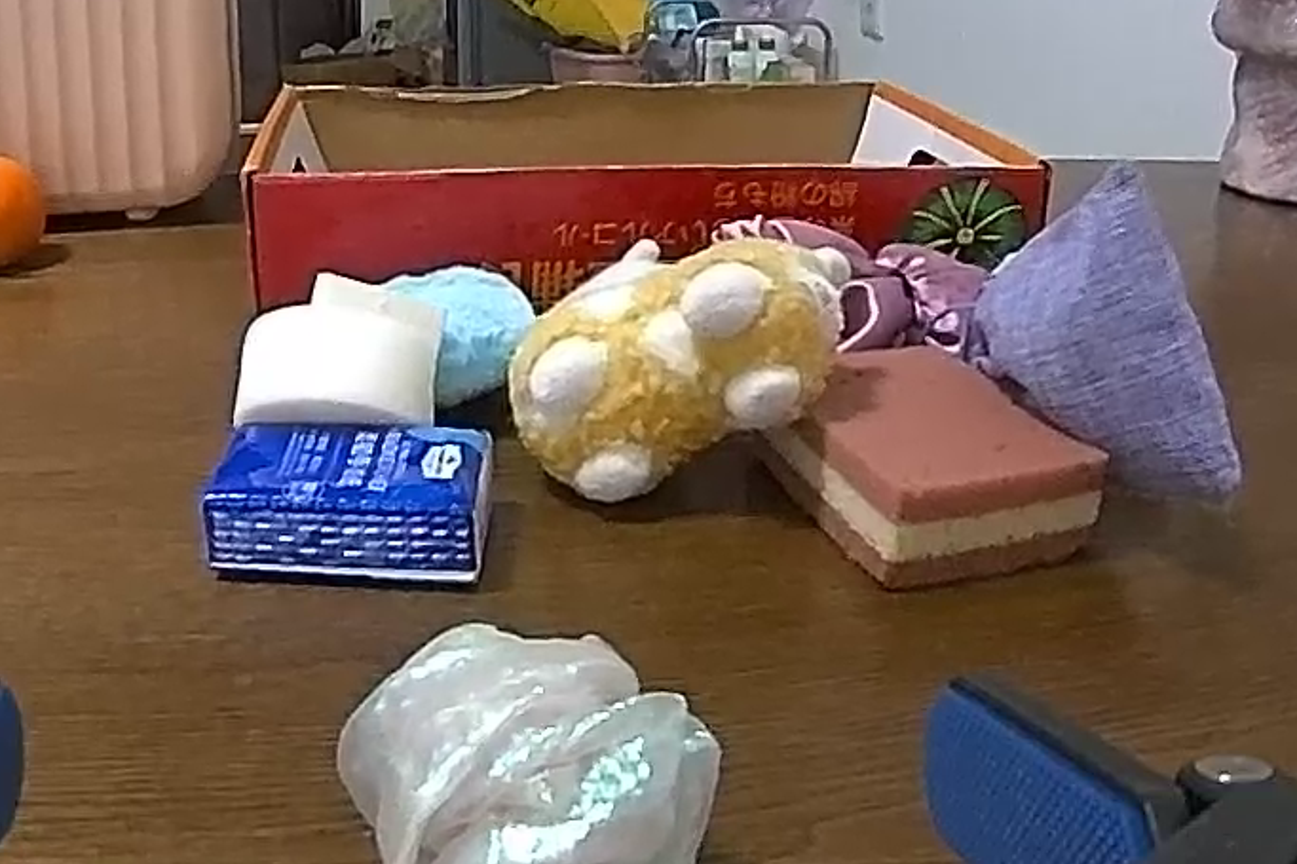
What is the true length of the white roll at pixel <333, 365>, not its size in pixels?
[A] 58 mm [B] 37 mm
[A]
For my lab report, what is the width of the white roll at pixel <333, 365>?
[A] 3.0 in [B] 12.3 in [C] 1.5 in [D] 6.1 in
[C]
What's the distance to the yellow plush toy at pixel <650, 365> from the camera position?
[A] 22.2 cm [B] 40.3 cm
[B]
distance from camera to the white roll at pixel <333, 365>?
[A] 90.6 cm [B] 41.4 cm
[B]
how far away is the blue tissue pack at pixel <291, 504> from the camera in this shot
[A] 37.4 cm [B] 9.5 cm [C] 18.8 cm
[A]
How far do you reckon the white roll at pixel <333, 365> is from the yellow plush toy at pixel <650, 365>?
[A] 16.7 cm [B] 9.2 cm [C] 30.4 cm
[B]
